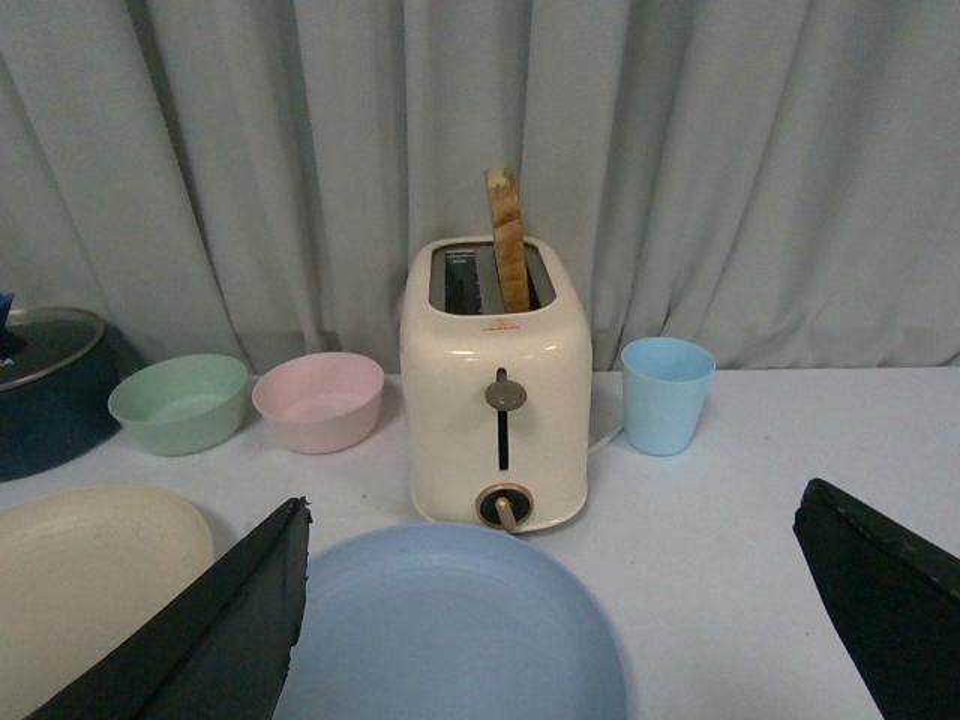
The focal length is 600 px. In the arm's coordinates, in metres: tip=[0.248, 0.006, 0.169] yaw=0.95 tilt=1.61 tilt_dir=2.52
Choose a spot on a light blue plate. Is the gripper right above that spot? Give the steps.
Light blue plate: at (452, 632)
Going straight down, the gripper lands: below the image
Gap right in the image ≈ -0.034 m
Gap up in the image ≈ 0.169 m
Image right, in the arm's axes = (cos(yaw), sin(yaw)) = (cos(0.95), sin(0.95)) = (0.582, 0.813)
Image up, in the arm's axes = (-sin(yaw), cos(yaw)) = (-0.813, 0.582)
Move = gap right * image right + gap up * image up = -0.034 * (0.582, 0.813) + 0.169 * (-0.813, 0.582) = (-0.157, 0.071) m
New position = tip + move = (0.248, 0.006) + (-0.157, 0.071) = (0.091, 0.077) m
Length of the move = sqrt((-0.157)^2 + 0.071^2) = 0.172 m
Lined up (within 0.02 m)? 0.172 >= 0.02, so no
